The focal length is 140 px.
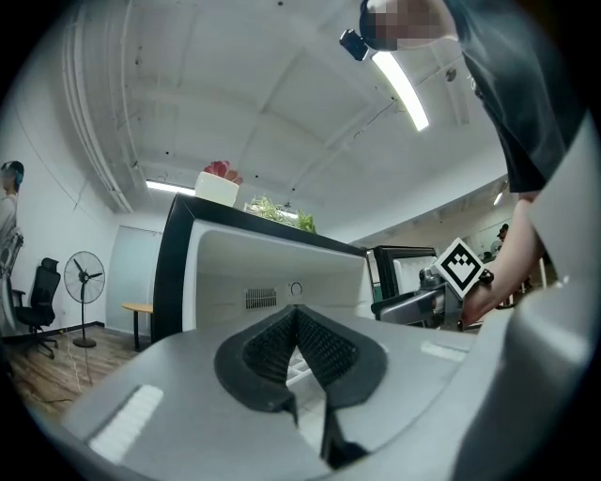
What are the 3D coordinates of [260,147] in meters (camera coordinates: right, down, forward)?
(-0.868, -1.984, 2.716)

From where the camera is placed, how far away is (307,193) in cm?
422.9

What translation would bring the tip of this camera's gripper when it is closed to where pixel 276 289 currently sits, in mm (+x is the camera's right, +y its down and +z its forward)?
(-76, 91, 276)

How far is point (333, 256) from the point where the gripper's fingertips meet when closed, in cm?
16.7

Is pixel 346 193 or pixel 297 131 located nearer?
pixel 297 131

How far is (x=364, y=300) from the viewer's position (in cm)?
33.1

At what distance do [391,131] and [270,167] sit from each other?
2.843 metres

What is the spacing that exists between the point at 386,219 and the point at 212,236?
384.3 centimetres

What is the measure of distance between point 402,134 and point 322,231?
351.8cm

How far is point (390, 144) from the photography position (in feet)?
8.159

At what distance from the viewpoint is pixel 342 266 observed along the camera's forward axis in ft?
1.137

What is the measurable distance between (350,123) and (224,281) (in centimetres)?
328.5

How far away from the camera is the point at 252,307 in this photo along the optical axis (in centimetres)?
32.0

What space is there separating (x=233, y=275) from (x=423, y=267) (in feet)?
1.987

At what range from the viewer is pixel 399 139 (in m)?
2.313

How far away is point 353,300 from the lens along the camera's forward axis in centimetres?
35.1

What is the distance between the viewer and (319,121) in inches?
89.14

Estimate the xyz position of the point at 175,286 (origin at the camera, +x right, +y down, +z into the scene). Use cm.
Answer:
(-9.3, 3.5, 8.2)

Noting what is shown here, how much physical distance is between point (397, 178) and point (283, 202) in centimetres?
333.2

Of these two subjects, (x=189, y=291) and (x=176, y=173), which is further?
(x=176, y=173)

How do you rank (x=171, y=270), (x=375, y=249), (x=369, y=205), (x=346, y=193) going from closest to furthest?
(x=171, y=270)
(x=375, y=249)
(x=369, y=205)
(x=346, y=193)

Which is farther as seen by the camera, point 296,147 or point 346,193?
point 346,193

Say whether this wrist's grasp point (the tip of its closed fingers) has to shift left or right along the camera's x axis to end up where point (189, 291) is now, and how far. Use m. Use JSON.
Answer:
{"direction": "left", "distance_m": 0.093}

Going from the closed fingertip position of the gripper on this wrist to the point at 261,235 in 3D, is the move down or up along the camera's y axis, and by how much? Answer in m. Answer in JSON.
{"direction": "up", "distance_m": 0.057}

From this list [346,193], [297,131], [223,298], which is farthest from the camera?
[346,193]

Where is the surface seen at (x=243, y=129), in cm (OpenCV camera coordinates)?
(-110.7, -214.4, 224.6)

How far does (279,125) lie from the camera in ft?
7.515
